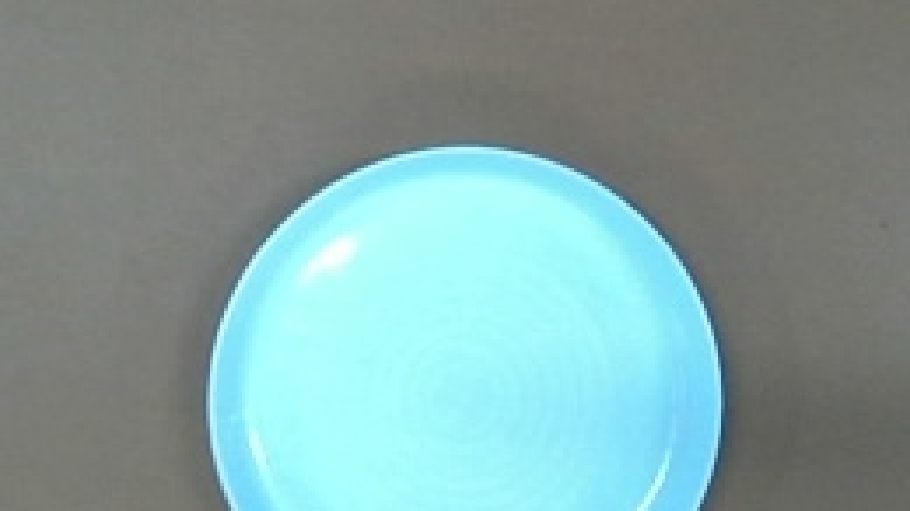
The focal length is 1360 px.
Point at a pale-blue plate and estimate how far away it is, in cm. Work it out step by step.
Pixel: (467, 407)
Opposite edges: (208, 404), (722, 404)
Span in pixels = 722 − 208 = 514 px
Actual span ≈ 18.7 cm
Depth = focal length × actual span ÷ span in pixels = 1360 × 18.7 ÷ 514 = 49.5 cm
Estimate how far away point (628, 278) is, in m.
0.501
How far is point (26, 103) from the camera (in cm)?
51.1
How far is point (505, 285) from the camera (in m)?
0.504
